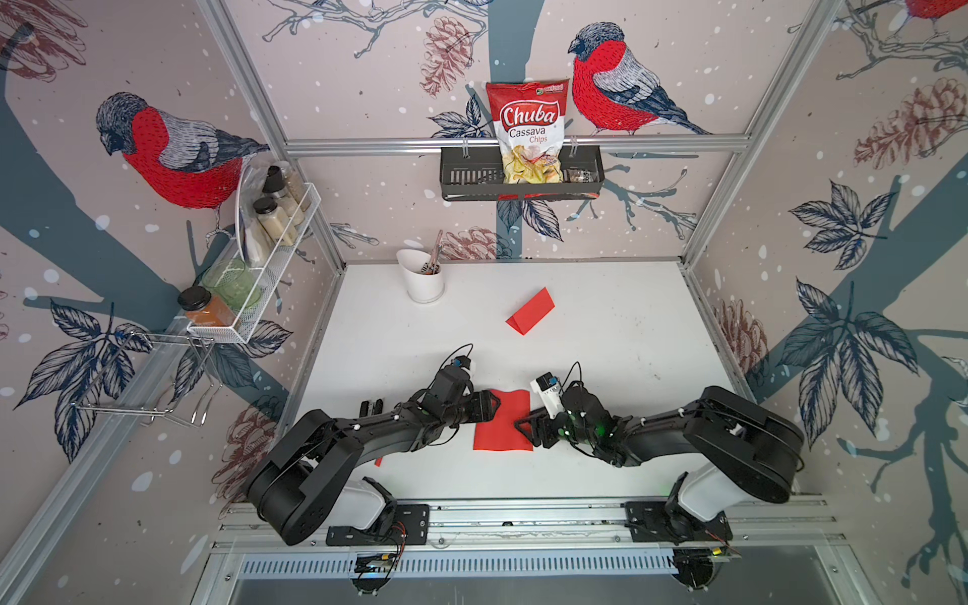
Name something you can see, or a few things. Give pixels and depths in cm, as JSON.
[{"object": "wooden utensil in cup", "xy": [432, 267], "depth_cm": 111.1}, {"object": "orange spice jar", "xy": [203, 307], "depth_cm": 60.5}, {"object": "Chuba cassava chips bag", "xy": [529, 117], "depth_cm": 81.5}, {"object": "green contents glass jar", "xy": [236, 287], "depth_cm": 67.5}, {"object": "white utensil cup", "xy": [421, 287], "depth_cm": 109.1}, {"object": "white wire spice rack", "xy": [275, 205], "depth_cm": 77.1}]
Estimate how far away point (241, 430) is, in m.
0.814
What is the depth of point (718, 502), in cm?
56.9
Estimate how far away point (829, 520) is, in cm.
76.4
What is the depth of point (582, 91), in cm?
89.1
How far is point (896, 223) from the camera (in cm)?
62.4
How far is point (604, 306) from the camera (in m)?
1.108
